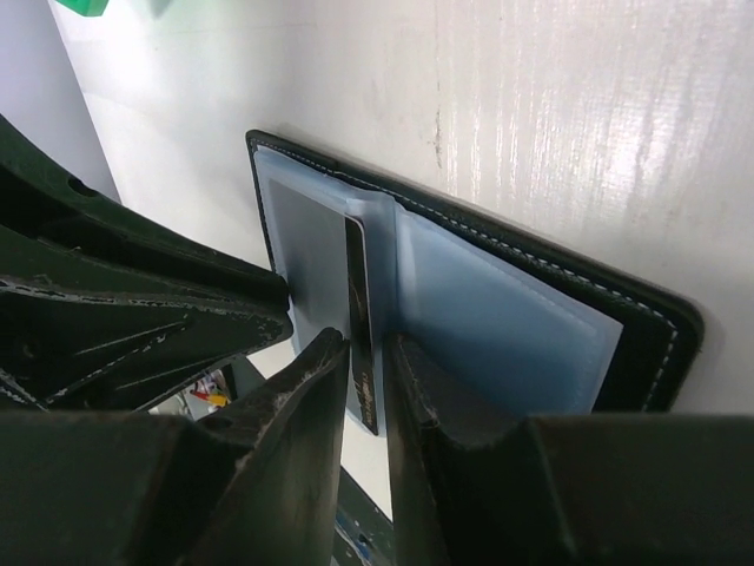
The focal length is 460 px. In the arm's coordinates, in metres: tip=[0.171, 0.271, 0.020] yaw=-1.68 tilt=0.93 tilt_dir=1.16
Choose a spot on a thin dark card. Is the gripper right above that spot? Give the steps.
Thin dark card: at (362, 359)
Spot straight below the gripper: (366, 337)
Gap right in the picture: about 0.000 m
Gap up in the picture: about -0.009 m
Picture right, in the arm's axes = (cos(yaw), sin(yaw)) = (cos(-1.68), sin(-1.68)) = (-0.109, -0.994)
Picture up, in the arm's axes = (-sin(yaw), cos(yaw)) = (0.994, -0.109)
Move = gap right * picture right + gap up * picture up = 0.000 * (-0.109, -0.994) + (-0.009) * (0.994, -0.109) = (-0.009, 0.001) m
Target = tip + move = (0.171, 0.271) + (-0.009, 0.001) = (0.162, 0.272) m
Length of the move = sqrt((-0.009)^2 + 0.001^2) = 0.009 m
Lined up (within 0.02 m)? 0.009 < 0.02, so yes
